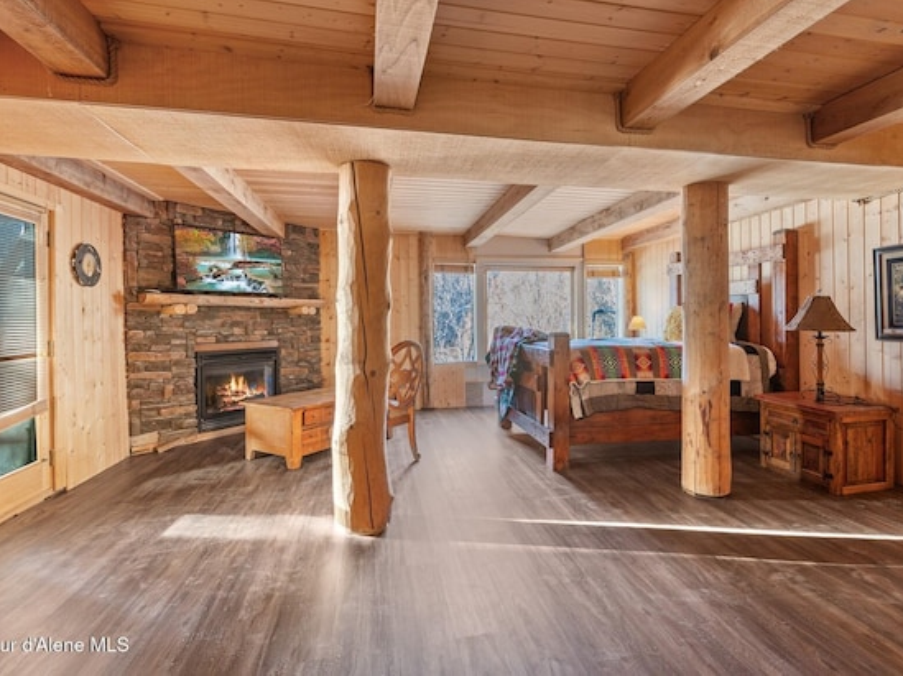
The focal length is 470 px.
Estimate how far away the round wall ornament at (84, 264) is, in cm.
368.9
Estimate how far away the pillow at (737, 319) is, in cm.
475.8
